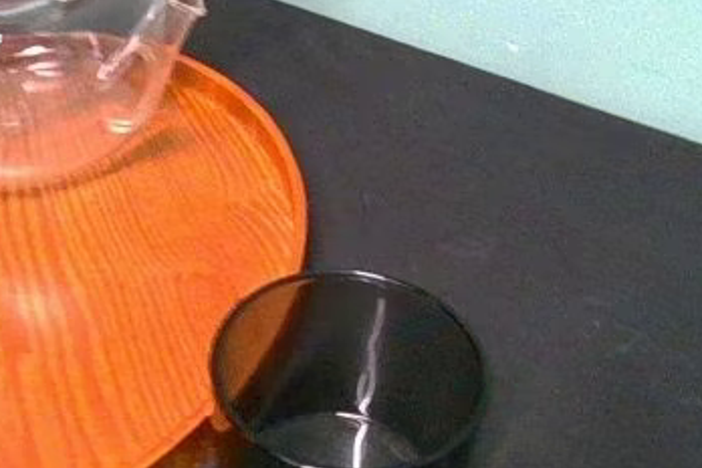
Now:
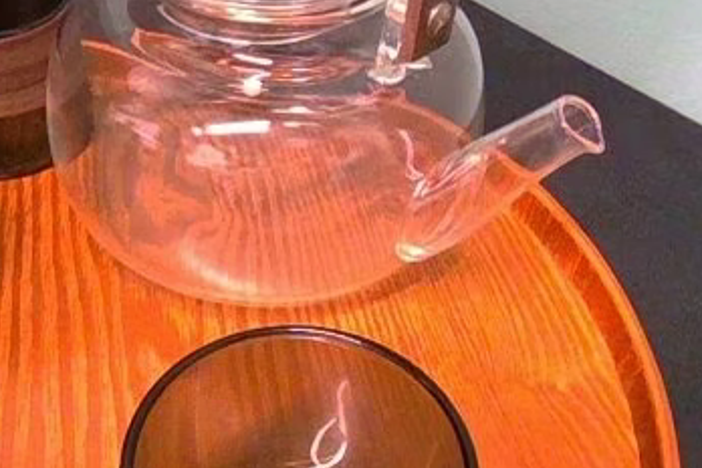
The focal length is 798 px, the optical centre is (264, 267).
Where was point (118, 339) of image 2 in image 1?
out of view
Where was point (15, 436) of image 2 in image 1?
out of view
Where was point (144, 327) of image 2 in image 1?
out of view
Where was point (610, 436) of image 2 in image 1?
[276, 225]
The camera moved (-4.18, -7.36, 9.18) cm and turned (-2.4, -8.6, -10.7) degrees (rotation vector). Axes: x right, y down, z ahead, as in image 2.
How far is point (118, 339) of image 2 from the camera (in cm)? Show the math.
Same point in image 1: out of view, so can't triangulate
Depth ≈ 24.9 cm
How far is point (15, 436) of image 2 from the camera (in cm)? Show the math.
Same point in image 1: out of view, so can't triangulate
Depth ≈ 22.1 cm
